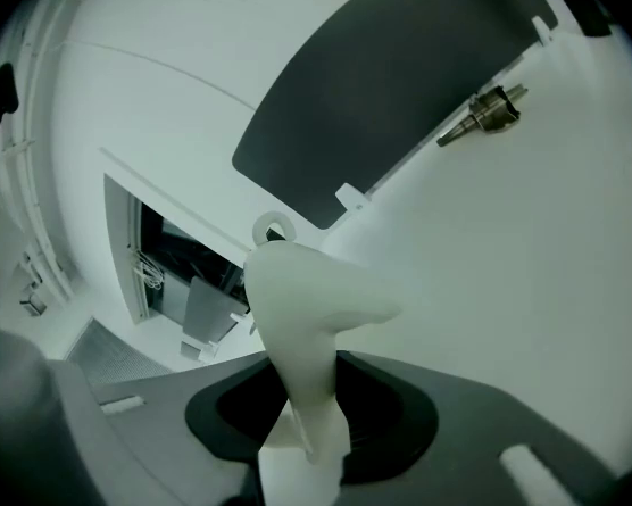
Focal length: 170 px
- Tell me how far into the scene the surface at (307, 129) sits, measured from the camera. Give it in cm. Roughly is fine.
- Looking through the camera, the surface at (307, 129) is about 24 centimeters away.
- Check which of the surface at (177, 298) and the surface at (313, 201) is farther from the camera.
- For the surface at (177, 298) versus the surface at (313, 201), the deeper object is the surface at (177, 298).
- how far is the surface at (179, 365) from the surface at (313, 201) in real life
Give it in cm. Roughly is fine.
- The real-world distance between the surface at (313, 201) and the surface at (179, 365) is approximately 253 centimeters.
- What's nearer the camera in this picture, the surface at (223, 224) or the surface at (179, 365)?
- Between the surface at (179, 365) and the surface at (223, 224), the nearer to the camera turns out to be the surface at (223, 224).
